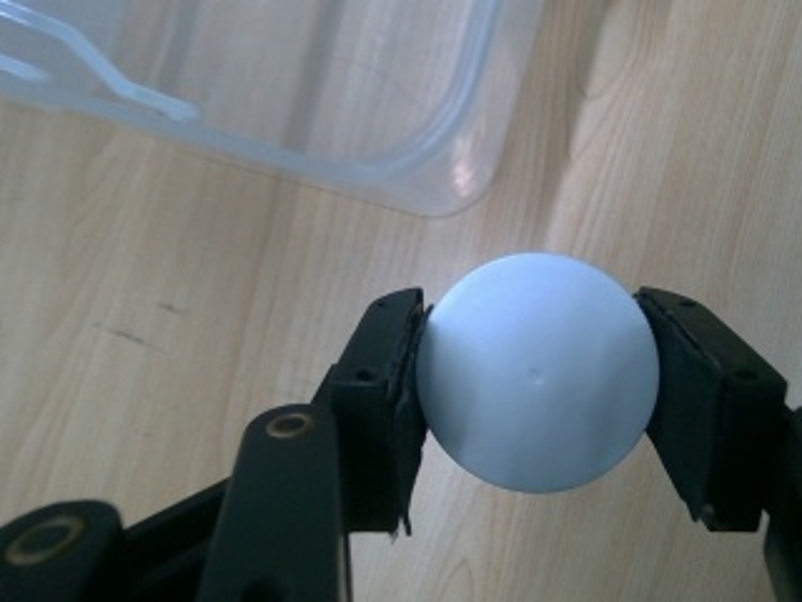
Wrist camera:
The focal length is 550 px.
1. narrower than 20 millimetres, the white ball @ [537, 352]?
no
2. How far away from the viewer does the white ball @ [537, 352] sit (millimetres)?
86 millimetres
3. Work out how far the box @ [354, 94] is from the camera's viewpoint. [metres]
0.252 metres
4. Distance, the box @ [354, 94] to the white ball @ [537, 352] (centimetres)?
20.7 centimetres
